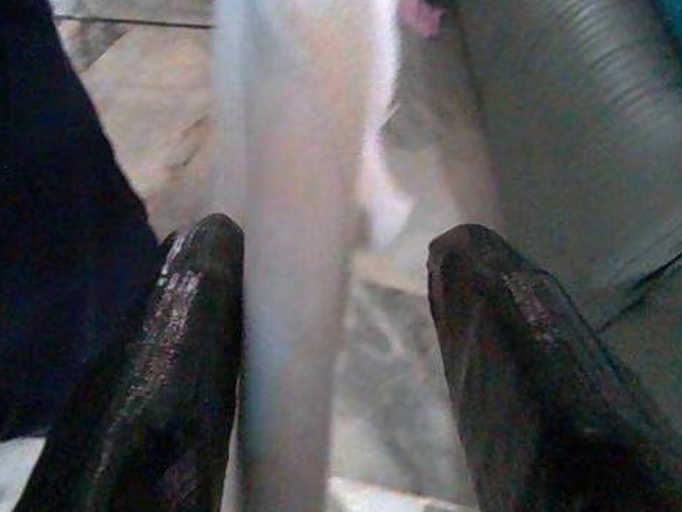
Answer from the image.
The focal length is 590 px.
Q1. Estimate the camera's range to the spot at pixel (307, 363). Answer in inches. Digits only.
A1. 3.1

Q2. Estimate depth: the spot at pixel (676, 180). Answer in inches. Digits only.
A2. 21.9

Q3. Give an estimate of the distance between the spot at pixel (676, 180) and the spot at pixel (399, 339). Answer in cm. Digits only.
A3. 42.6

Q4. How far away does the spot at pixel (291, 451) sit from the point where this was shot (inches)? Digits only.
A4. 3.2

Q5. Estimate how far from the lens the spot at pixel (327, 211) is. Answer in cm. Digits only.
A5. 7.7

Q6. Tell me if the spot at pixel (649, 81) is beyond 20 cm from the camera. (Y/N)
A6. Y

